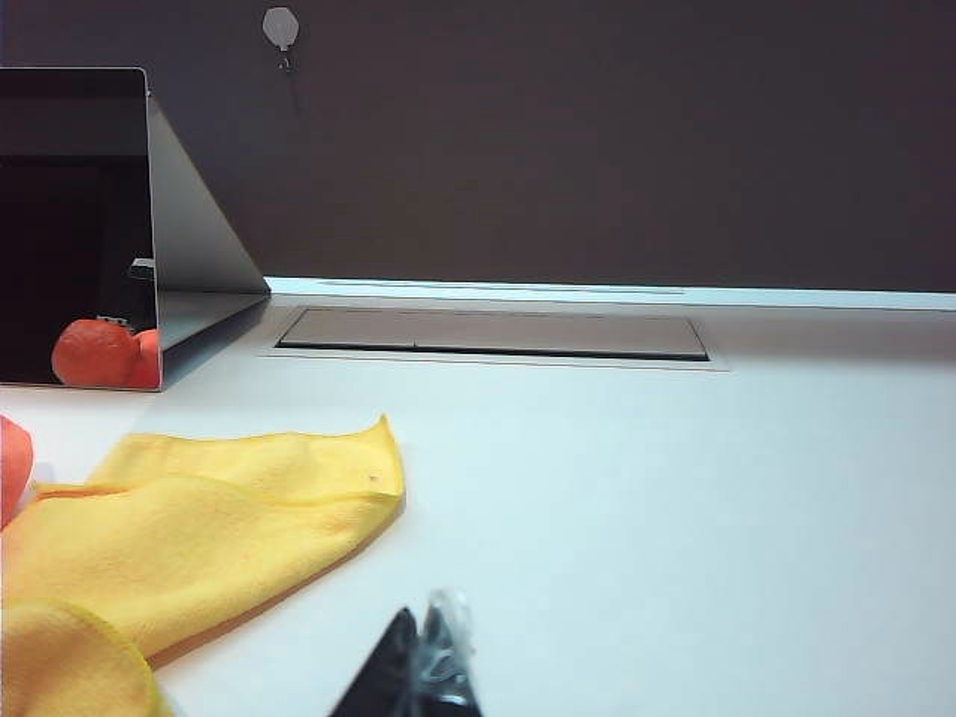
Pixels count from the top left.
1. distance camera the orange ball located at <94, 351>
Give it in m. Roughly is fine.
Roughly 0.51 meters from the viewpoint.
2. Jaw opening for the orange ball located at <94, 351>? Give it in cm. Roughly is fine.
It's about 7 centimeters across.
